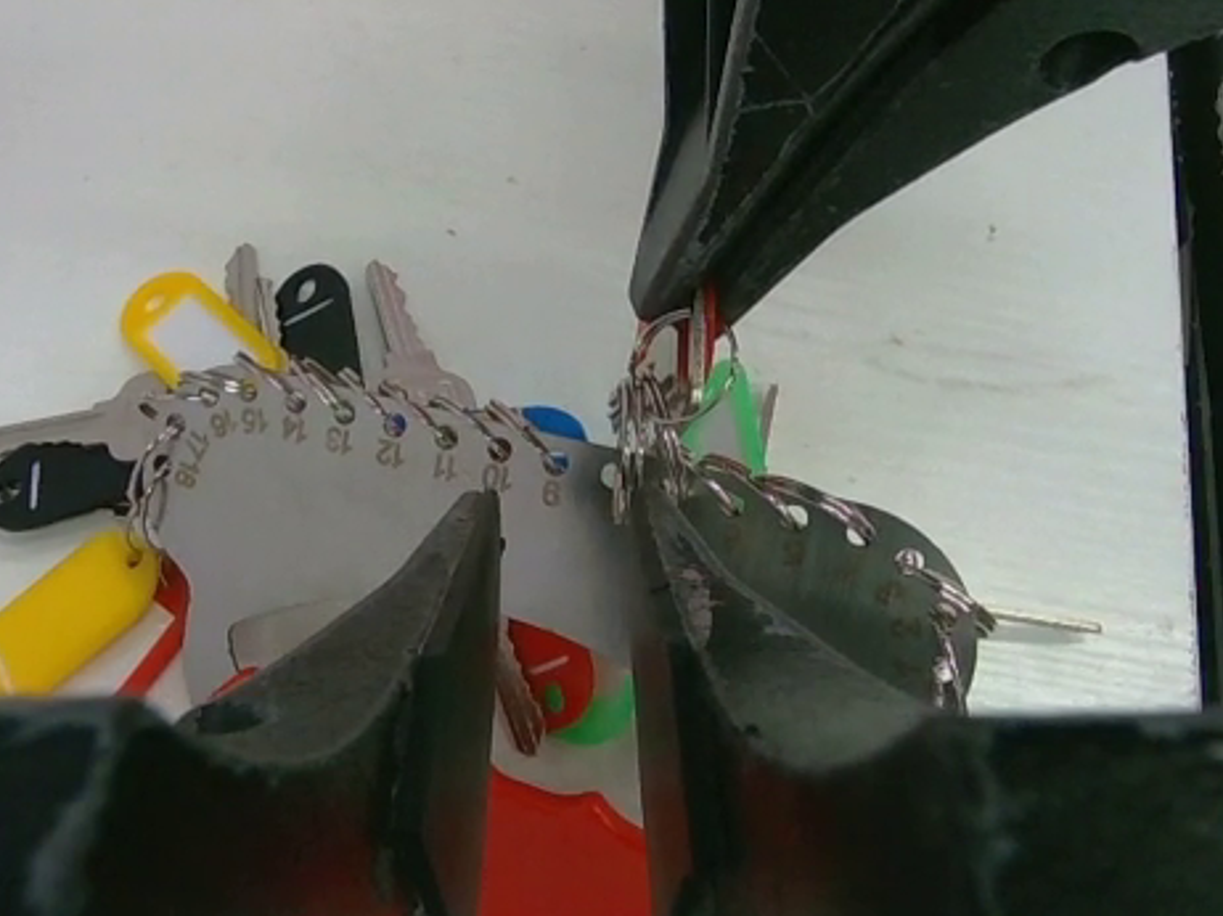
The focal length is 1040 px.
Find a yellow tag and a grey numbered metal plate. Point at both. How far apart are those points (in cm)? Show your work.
Yellow tag: at (93, 596), depth ≈ 20.4 cm
Grey numbered metal plate: at (292, 509), depth ≈ 18.0 cm
Gap in the image plane ≈ 5.1 cm
Depth gap = 20.4 − 18.0 = 2.4 cm
Distance = √(gap in the image plane² + depth gap²) = √(5.1² + 2.4²) = 5.6 cm
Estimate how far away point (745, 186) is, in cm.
12.3
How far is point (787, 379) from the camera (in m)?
0.23
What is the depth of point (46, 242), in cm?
24.9
